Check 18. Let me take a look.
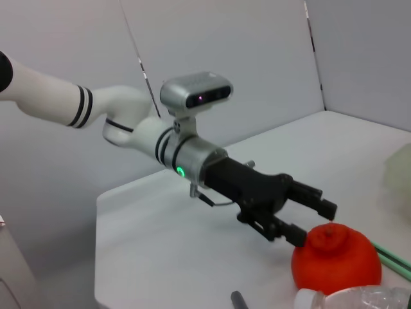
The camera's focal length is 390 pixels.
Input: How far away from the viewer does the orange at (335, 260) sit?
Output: about 37.5 centimeters
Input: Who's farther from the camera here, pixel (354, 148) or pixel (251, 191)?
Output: pixel (354, 148)
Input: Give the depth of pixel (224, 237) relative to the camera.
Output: about 56.7 centimeters
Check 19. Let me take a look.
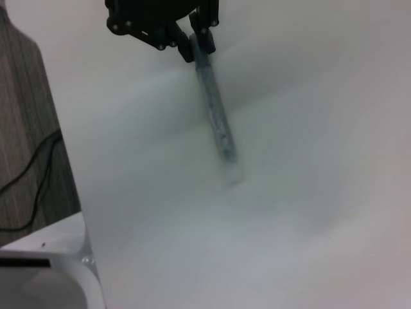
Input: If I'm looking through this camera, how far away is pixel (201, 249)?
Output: about 30.2 centimeters
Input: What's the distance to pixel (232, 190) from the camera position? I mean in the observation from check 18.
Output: about 45.1 centimeters
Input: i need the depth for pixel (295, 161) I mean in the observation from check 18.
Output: about 74.6 centimeters
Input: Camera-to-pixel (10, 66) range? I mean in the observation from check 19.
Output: about 152.6 centimeters
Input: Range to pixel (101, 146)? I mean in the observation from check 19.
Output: about 34.5 centimeters
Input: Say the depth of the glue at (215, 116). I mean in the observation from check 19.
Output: about 31.9 centimeters
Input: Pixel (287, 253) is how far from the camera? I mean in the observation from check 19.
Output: about 28.8 centimeters
